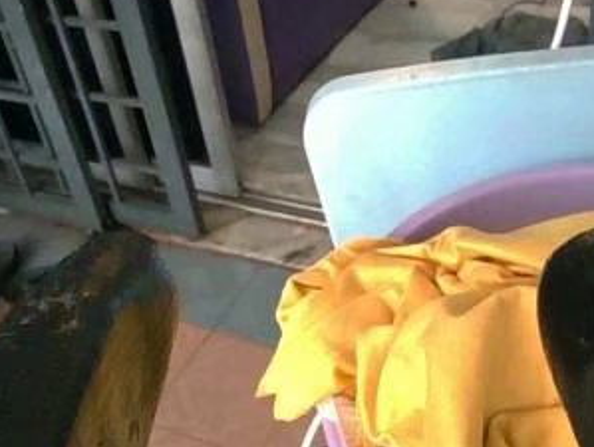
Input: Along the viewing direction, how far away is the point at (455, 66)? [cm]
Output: 54.1
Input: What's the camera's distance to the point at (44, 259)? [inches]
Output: 55.5
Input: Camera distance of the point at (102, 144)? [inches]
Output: 53.7
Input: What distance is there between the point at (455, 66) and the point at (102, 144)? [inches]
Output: 36.6
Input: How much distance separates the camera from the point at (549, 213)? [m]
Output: 0.519
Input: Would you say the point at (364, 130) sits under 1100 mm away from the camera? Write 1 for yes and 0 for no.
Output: 1
